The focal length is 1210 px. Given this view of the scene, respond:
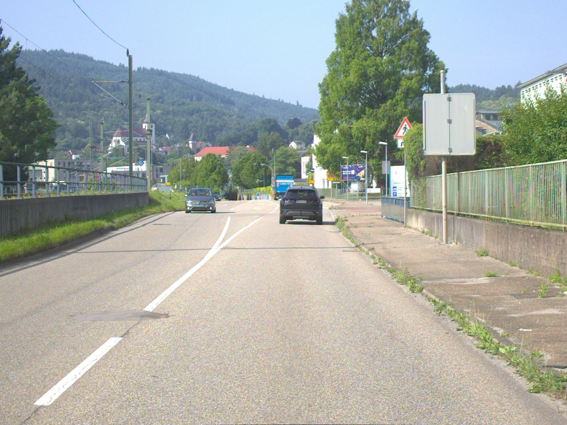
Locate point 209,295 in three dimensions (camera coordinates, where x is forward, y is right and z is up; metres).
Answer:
(17.72, -1.08, -1.20)

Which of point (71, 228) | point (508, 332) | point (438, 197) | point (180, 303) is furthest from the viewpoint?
point (438, 197)

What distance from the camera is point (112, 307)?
15.9 metres

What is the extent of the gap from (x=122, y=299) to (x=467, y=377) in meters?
7.79

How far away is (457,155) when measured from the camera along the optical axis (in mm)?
29843

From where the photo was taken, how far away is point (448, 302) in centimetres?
1593

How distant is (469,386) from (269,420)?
222cm

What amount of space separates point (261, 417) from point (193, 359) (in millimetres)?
2733

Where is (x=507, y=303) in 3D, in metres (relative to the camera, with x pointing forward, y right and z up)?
(15.85, 2.94, -1.18)

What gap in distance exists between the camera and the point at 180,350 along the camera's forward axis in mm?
11832

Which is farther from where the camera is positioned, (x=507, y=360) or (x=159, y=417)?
(x=507, y=360)

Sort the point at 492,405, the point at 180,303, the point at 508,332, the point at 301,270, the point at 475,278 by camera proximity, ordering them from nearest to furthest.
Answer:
the point at 492,405 → the point at 508,332 → the point at 180,303 → the point at 475,278 → the point at 301,270

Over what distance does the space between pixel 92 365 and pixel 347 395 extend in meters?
2.56

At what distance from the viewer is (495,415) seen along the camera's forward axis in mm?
8429

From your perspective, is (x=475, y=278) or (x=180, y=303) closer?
(x=180, y=303)

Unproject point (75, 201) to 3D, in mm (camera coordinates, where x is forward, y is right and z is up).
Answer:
(41607, -7104, 364)

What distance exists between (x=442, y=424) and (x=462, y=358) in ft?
10.3

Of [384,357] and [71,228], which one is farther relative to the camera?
[71,228]

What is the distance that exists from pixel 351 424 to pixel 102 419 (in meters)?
1.68

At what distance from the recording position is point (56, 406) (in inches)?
341

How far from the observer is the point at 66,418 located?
322 inches

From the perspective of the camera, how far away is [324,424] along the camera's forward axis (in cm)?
802

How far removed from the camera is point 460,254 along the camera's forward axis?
86.6ft
